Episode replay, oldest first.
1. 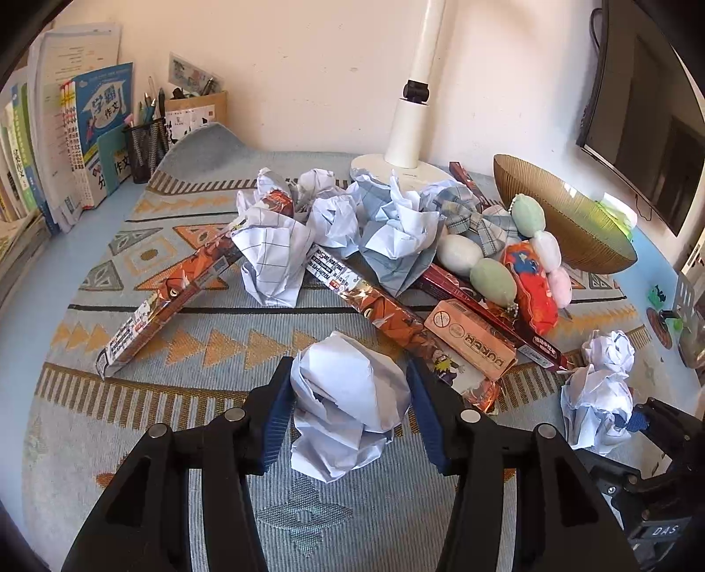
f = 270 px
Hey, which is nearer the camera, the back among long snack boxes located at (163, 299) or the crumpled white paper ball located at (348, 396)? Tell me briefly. The crumpled white paper ball.
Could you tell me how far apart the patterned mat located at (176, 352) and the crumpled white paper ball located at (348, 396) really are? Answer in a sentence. The distance is about 117 mm.
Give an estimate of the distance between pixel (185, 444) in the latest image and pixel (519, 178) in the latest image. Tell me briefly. Close to 508 mm.
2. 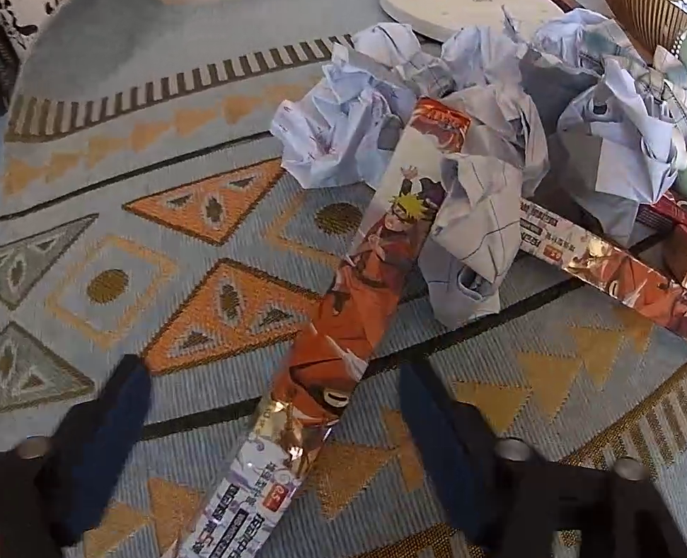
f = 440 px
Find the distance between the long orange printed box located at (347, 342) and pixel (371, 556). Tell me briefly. Just about 67 mm.
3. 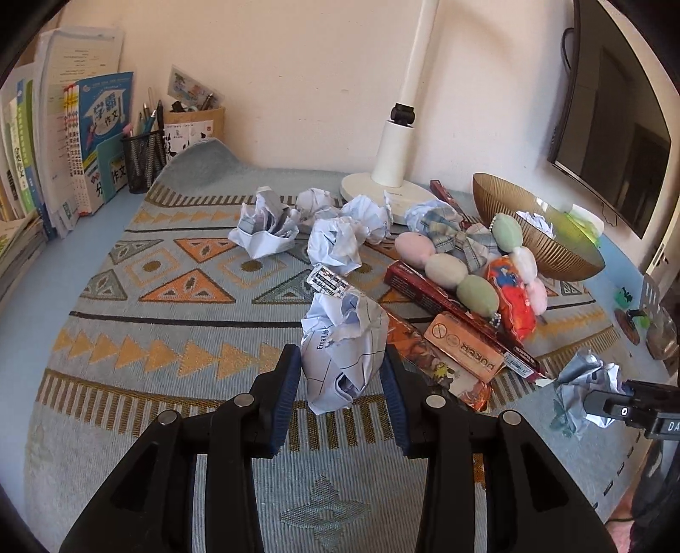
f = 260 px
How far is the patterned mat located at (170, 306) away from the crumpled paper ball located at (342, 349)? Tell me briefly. 149 mm
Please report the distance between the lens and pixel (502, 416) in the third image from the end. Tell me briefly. Close to 137 mm.
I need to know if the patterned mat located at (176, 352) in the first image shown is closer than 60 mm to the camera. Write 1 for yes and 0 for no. 0
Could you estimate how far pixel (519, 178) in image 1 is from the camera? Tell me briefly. Looks like 359 mm.
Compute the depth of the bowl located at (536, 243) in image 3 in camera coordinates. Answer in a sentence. The camera is 239 mm from the bowl located at (536, 243) in image 3.
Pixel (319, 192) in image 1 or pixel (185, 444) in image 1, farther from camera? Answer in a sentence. My answer is pixel (319, 192) in image 1.
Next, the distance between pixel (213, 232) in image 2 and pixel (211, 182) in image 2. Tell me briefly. Roughly 30 mm.
